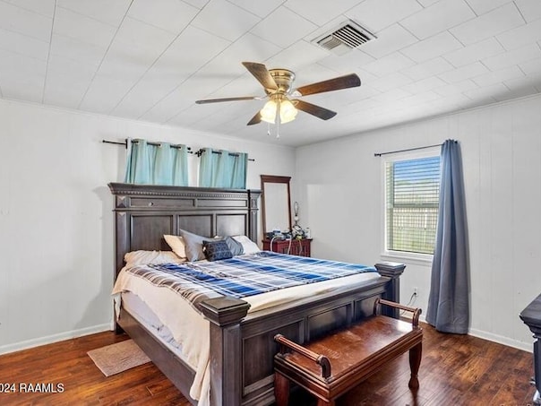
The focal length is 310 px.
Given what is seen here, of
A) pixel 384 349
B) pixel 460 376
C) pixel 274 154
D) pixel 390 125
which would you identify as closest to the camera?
pixel 384 349

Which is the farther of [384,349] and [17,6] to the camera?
[384,349]

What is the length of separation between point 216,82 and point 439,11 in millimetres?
1753

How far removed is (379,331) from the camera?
2487 millimetres

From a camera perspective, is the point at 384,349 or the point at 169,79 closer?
the point at 384,349

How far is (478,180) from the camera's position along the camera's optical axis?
3.62m

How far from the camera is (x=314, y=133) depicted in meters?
4.74

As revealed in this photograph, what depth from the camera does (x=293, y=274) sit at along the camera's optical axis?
2981 millimetres

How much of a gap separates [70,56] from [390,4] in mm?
2234

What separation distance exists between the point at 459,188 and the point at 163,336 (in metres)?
3.51

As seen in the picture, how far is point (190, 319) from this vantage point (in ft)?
7.05

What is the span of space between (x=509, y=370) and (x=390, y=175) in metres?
2.59

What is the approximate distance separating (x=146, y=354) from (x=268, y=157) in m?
3.55

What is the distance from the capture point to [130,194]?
12.5ft

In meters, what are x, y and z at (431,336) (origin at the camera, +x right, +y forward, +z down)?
(1.80, 3.55, 1.50)

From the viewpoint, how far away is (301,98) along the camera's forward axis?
3174 mm

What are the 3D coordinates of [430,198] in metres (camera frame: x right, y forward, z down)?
(2.09, 4.15, -0.06)

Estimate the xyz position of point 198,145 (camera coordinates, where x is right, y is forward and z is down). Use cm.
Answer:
(-106, 459, -84)

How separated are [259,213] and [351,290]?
2828mm

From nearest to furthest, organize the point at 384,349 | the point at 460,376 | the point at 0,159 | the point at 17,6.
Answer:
the point at 17,6 → the point at 384,349 → the point at 460,376 → the point at 0,159

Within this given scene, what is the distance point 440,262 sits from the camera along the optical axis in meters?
3.79

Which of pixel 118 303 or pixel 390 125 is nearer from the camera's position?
pixel 118 303

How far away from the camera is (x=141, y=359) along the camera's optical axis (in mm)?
2976
